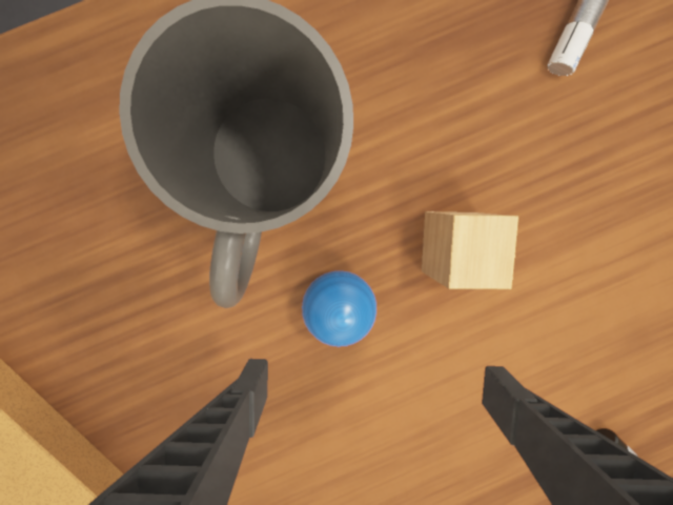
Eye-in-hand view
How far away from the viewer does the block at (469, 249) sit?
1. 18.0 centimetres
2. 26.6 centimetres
1. 18.0 centimetres
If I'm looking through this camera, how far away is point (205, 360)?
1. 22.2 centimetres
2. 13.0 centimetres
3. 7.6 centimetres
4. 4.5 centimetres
1. 22.2 centimetres
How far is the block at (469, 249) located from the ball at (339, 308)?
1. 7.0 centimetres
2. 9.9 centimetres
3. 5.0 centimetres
1. 7.0 centimetres
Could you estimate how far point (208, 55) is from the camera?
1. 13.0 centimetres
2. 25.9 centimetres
1. 13.0 centimetres
